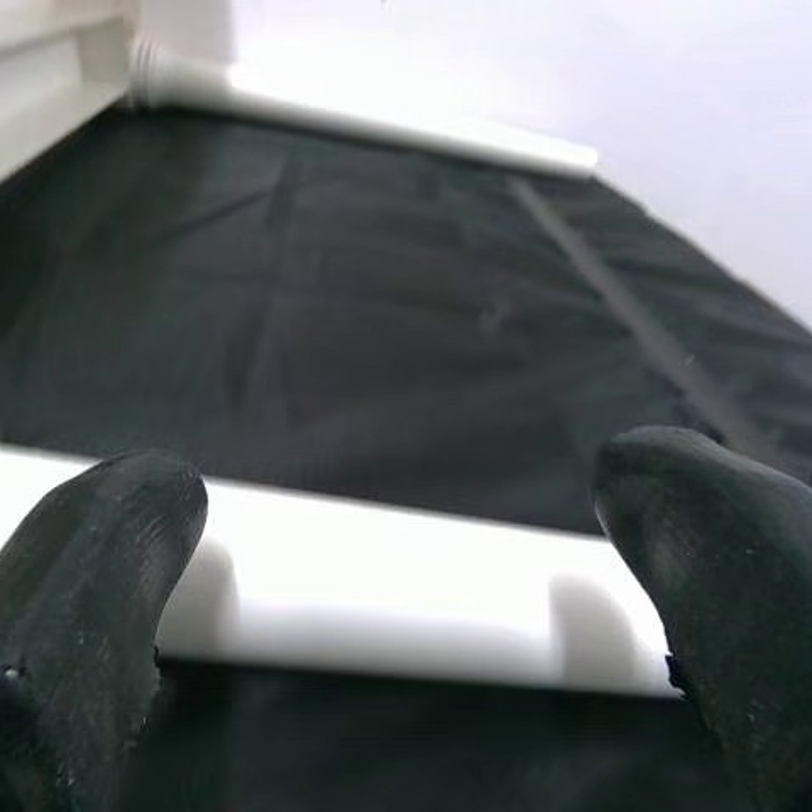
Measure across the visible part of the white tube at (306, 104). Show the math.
Physical span ≈ 35.6 cm
Edges: (131, 69), (593, 163)
Apparent span = √((593 − 131)² + (163 − 69)²) = 471 px
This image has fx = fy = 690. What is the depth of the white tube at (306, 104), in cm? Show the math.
Distance = focal length × physical span / apparent span = 690 × 35.6 / 471 = 52.2 cm
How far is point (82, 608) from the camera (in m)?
0.064
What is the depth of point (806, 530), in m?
0.066
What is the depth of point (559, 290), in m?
0.334
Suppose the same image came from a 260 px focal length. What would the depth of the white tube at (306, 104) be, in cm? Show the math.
Distance = focal length × physical span / apparent span = 260 × 35.6 / 471 = 19.7 cm
